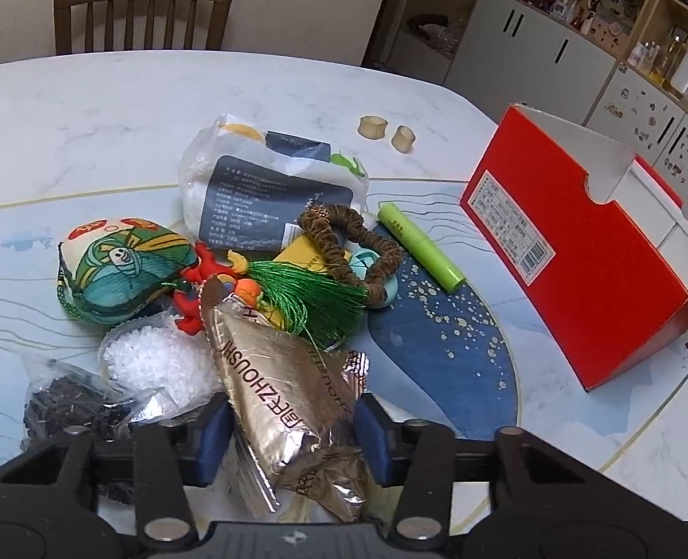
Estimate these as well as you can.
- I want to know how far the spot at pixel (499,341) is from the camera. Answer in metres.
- 0.281 metres from the camera.
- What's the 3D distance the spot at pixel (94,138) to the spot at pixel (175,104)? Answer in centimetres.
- Close to 9.6 centimetres.
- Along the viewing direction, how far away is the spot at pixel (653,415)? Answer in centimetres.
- Maybe 28.8 centimetres.
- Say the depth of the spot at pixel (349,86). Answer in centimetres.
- About 52.0 centimetres.
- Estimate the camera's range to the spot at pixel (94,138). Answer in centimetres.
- Close to 29.9 centimetres.
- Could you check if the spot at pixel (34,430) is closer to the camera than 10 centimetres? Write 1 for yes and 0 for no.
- 0
